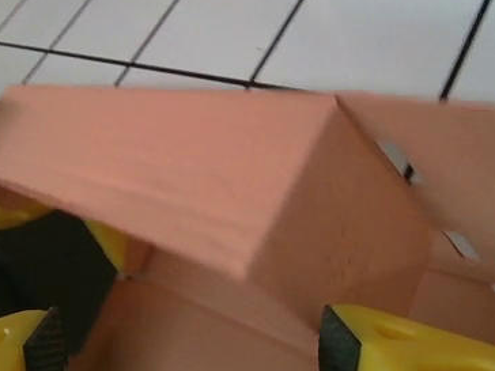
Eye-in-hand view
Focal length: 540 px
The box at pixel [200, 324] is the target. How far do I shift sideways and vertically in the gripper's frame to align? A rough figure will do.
1 cm right; 10 cm down.

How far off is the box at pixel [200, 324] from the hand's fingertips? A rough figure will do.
14 cm.

